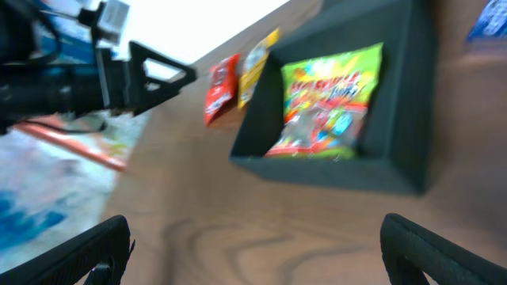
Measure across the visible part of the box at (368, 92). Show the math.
Physical size ≈ 20.7 cm
Endpoints: (258, 83), (432, 98)
Apparent size = √((432 - 258)² + (98 - 83)²) = 175 px
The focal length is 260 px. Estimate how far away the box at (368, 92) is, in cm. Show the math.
Distance from the camera = focal length · physical size / apparent size = 260 · 20.7 / 175 = 30.8 cm
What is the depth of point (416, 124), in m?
0.222
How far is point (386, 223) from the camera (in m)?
0.090
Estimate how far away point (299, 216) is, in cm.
30.5
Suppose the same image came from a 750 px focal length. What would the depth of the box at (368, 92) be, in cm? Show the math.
Distance from the camera = focal length · physical size / apparent size = 750 · 20.7 / 175 = 88.7 cm
